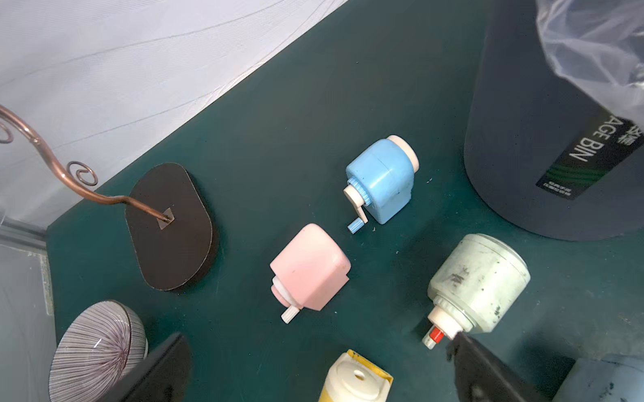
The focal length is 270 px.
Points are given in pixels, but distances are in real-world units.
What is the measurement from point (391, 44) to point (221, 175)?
0.352 meters

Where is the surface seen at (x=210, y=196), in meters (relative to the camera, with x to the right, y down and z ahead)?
(-0.177, -0.007, 0.434)

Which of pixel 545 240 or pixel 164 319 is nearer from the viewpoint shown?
pixel 545 240

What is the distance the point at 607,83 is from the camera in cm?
9.9

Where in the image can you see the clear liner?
(630, 24)

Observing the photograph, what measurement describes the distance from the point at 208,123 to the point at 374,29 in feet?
1.118

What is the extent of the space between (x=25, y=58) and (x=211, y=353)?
17.06 inches

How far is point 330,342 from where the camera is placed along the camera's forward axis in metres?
0.305

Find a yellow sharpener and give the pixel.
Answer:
(352, 400)

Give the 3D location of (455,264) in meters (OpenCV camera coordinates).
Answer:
(0.111, 0.050, 0.229)

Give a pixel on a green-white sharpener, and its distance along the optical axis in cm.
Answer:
(480,283), 21.1 cm

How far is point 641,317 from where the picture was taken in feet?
0.811

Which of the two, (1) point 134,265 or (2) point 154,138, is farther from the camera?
(2) point 154,138

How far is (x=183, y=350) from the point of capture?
8.7 cm

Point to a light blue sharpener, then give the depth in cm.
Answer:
(382,181), 28.2 cm

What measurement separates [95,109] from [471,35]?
23.96 inches

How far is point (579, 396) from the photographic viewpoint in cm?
20.7

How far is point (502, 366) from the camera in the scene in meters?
0.074

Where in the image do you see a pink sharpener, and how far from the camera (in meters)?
(311,264), 0.265 meters

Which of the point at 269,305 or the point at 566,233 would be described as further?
the point at 269,305

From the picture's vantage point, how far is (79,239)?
472 millimetres

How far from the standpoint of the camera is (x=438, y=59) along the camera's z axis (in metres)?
0.423
